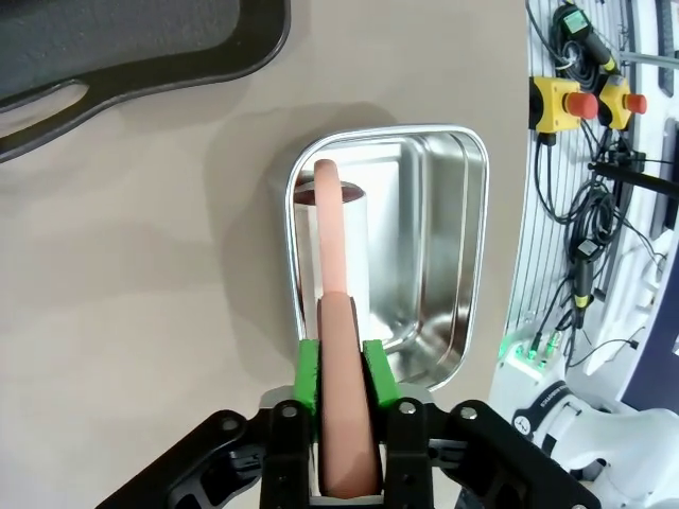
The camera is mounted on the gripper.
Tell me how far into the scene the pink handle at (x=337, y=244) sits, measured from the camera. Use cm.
16.4 centimeters

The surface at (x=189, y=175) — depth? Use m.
0.196 meters

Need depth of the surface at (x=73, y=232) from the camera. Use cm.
17.5 centimeters

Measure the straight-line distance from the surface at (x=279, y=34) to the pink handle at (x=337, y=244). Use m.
0.105 meters

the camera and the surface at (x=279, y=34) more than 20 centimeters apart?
no

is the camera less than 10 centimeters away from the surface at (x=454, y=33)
no

